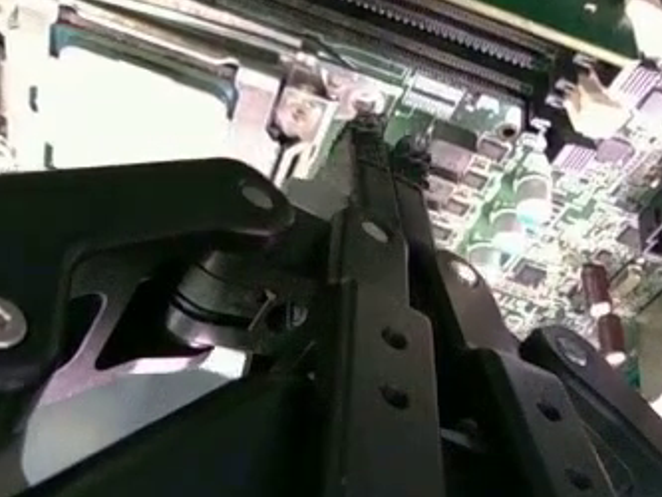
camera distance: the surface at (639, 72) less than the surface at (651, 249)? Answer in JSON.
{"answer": true}
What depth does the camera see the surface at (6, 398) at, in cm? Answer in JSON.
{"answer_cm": 7}
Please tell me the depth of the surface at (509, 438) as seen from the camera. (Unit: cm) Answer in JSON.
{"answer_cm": 9}
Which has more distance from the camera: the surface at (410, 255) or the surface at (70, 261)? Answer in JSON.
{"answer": "surface at (410, 255)"}
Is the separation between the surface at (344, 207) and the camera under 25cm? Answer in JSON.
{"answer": true}
